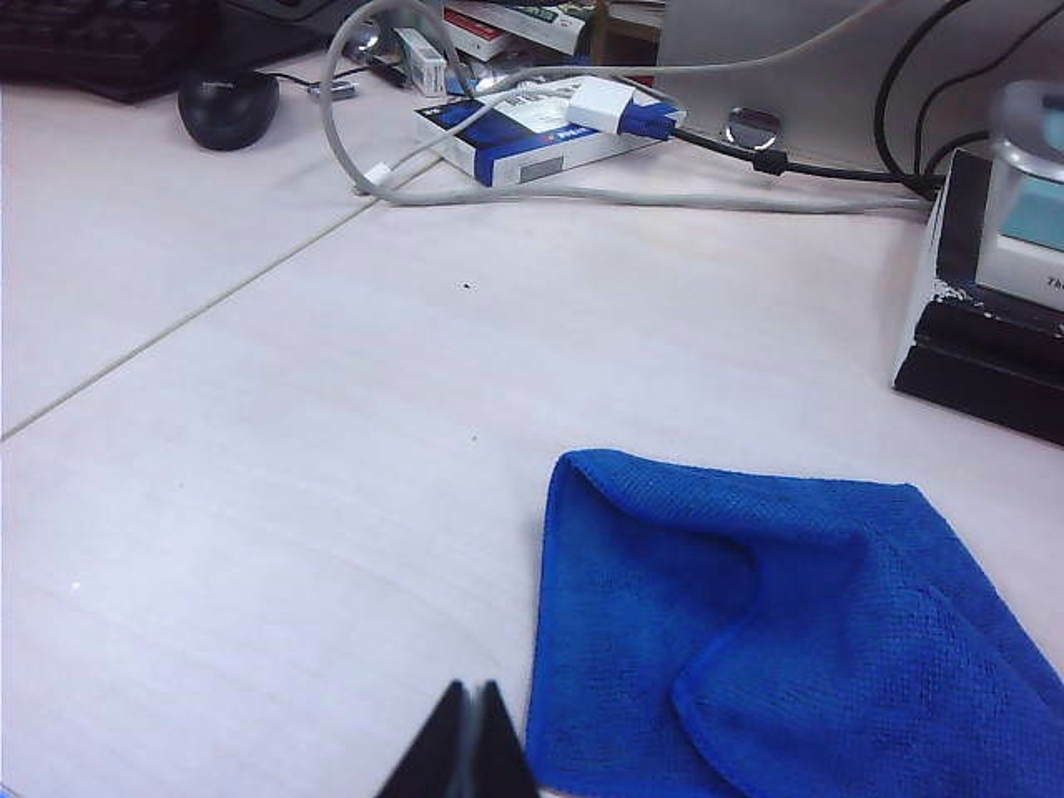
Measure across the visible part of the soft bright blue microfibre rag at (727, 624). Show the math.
True size ≈ 15.8 cm
Opposite edges: (539, 624), (1018, 624)
Apparent size = 1018 - 539 = 479 px
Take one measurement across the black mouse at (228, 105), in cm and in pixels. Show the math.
True size ≈ 5.6 cm
Opposite edges: (228, 73), (228, 150)
Apparent size = 150 - 73 = 77 px
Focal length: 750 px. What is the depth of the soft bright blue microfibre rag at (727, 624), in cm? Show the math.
Distance from the camera = focal length * true size / apparent size = 750 * 15.8 / 479 = 24.7 cm
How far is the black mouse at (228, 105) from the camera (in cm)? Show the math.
Distance from the camera = focal length * true size / apparent size = 750 * 5.6 / 77 = 54.5 cm
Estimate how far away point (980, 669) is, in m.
0.20
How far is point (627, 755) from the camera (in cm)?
22.0
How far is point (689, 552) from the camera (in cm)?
26.9
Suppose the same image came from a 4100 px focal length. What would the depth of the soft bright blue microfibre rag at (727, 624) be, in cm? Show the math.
Distance from the camera = focal length * true size / apparent size = 4100 * 15.8 / 479 = 135.2 cm
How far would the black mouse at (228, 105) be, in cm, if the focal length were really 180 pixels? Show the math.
Distance from the camera = focal length * true size / apparent size = 180 * 5.6 / 77 = 13.1 cm
